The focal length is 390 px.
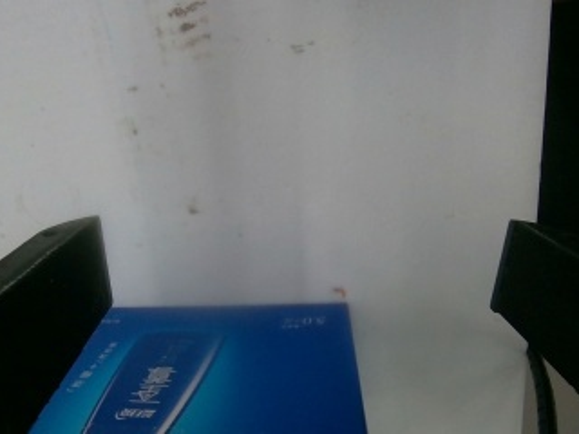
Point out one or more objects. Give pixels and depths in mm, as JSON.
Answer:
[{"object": "box", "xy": [223, 371], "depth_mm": 243}]

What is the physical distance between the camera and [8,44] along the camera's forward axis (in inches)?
11.21

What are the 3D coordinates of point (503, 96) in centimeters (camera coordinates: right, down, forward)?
(14.6, -8.2, 27.8)

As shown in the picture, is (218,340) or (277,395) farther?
(218,340)

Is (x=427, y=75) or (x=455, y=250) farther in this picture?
(x=455, y=250)

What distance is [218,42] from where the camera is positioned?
27.7 centimetres

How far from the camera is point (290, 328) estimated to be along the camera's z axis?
0.952 ft

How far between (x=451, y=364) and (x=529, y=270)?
0.940 feet

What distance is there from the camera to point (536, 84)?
10.82 inches

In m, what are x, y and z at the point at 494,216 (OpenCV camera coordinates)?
(0.151, -0.001, 0.301)

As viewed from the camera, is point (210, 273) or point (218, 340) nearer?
point (218, 340)

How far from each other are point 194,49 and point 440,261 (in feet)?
0.800

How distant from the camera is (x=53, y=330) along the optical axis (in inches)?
2.88

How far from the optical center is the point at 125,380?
239 millimetres

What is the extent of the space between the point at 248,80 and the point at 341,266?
0.160m

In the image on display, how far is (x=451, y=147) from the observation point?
289 millimetres

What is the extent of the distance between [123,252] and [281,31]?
21.7 centimetres

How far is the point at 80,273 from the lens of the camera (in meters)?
0.083
